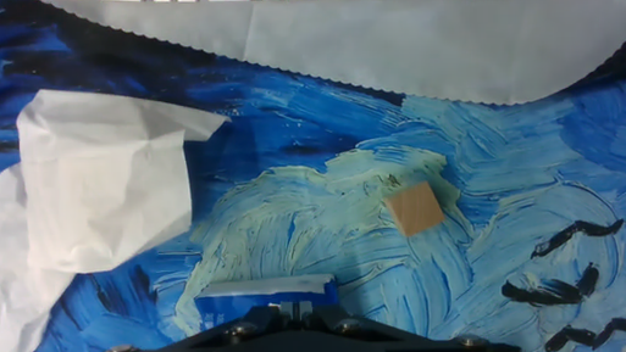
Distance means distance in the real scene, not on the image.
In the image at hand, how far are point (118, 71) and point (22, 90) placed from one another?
0.071m

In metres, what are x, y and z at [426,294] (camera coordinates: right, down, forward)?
(0.081, 0.084, 0.395)

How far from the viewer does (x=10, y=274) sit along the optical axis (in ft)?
1.265

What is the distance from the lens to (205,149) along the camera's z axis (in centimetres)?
39.5

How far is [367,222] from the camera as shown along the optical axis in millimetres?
395

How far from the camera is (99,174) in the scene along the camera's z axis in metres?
0.330

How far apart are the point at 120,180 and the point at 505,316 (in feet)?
0.909

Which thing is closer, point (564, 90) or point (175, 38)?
point (175, 38)

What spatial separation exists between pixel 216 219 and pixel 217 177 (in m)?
0.031

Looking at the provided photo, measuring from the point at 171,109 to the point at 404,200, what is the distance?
0.557 feet

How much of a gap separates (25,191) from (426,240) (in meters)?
0.285

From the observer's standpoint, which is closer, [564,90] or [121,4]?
[121,4]

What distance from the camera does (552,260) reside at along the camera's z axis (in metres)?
0.397

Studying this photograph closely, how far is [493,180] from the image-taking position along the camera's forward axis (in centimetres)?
39.9

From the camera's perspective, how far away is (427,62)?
1.300 feet

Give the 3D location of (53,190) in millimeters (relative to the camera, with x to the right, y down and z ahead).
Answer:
(-164, 9, 347)

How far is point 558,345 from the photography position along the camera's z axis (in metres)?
0.397

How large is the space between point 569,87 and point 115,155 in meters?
0.316

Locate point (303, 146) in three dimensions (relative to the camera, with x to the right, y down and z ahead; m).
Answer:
(-0.007, -0.021, 0.398)

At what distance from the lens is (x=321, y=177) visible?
0.398 m
